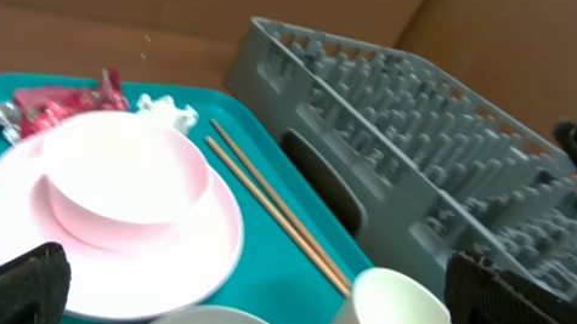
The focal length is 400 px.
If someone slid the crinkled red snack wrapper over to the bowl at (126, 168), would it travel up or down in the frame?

Down

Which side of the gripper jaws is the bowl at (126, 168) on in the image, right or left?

Left

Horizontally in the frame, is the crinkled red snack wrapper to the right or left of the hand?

Left

